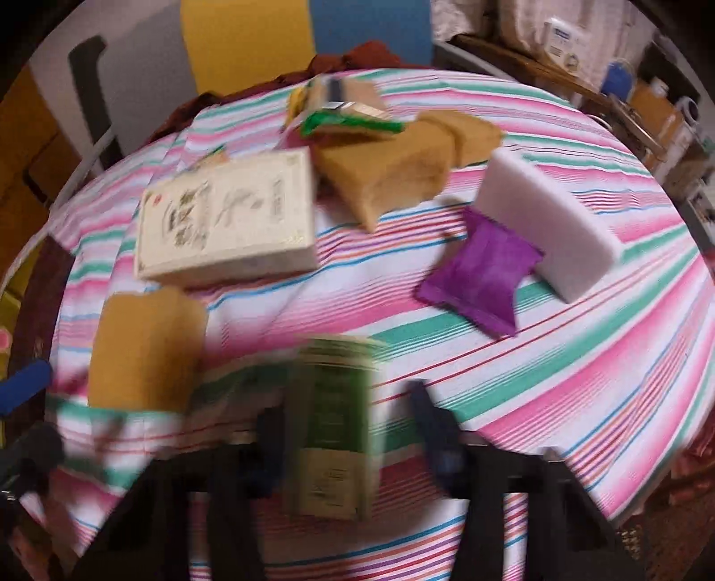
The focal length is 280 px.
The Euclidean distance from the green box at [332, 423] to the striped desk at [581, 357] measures 6.0 in.
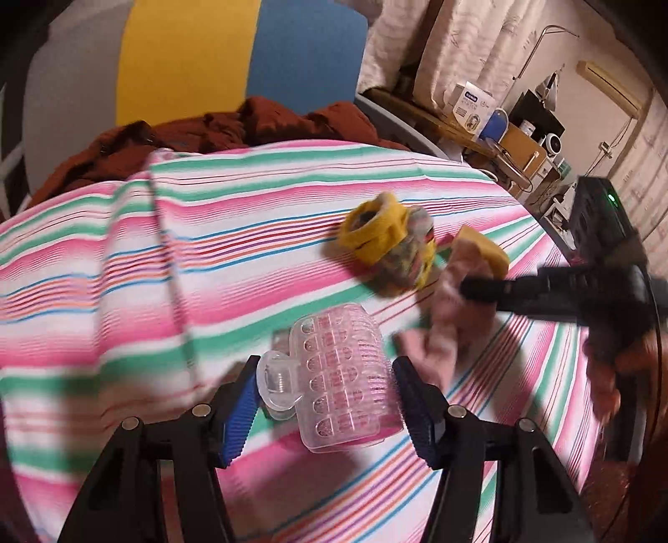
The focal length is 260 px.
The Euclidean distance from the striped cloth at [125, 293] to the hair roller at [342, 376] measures 5.4 in.
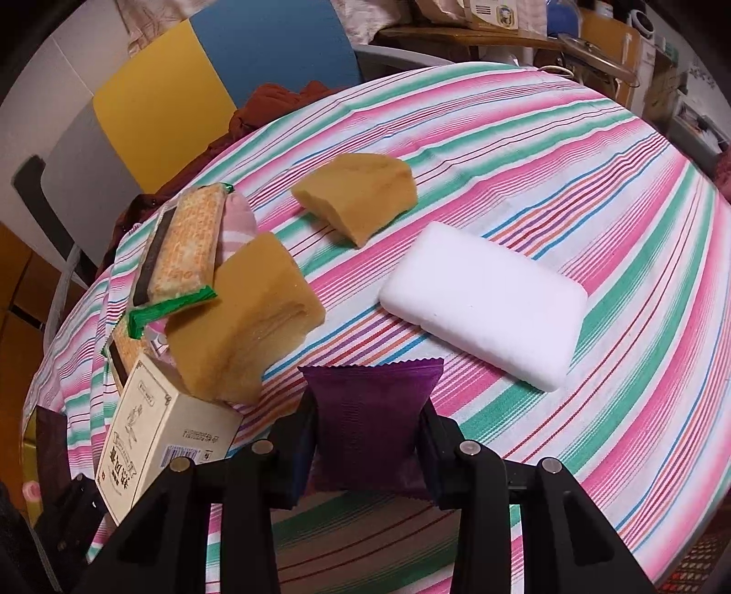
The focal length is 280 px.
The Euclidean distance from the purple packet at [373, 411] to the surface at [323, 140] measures 10.4 in.
